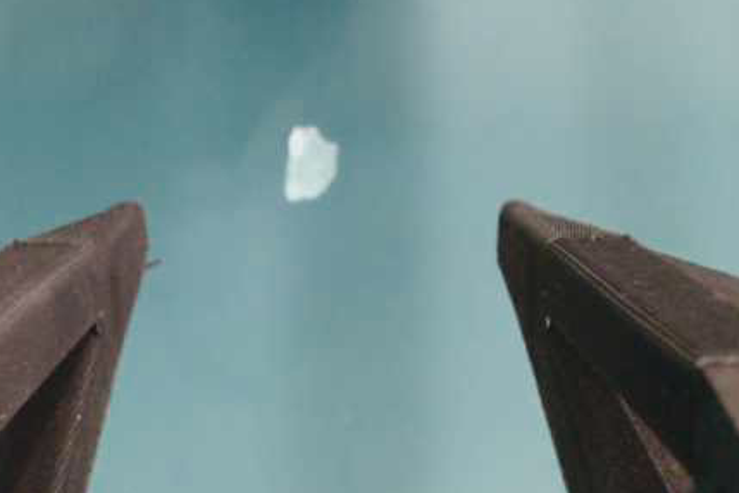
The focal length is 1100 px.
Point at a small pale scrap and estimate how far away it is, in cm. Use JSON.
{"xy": [314, 156], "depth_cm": 26.5}
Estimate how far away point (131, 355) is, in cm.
25.6
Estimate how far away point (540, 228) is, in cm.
14.6
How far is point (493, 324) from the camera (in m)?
0.260
